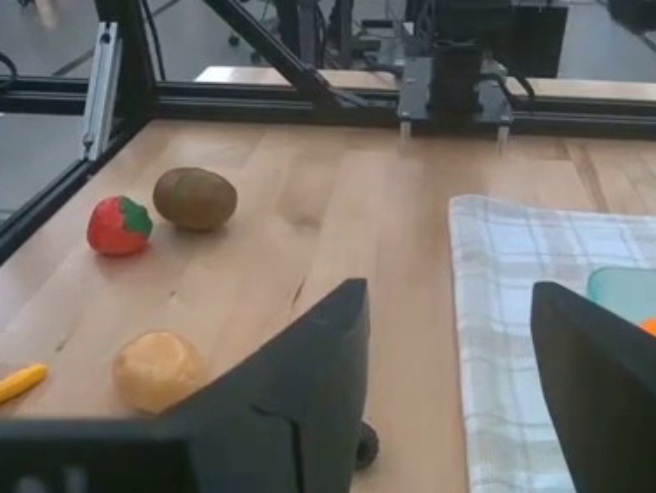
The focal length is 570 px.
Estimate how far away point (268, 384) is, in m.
0.067
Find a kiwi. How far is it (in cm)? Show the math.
Location: (195, 194)
Endpoints: (154, 186), (232, 212)
Size in the image = sqrt((232 - 154)**2 + (212 - 186)**2) = 82 px
Physical size ~ 6.3 cm
Depth = focal length * physical size / size in the image = 570 * 6.3 / 82 = 43.8 cm
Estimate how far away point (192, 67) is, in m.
2.852
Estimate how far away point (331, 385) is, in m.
0.077
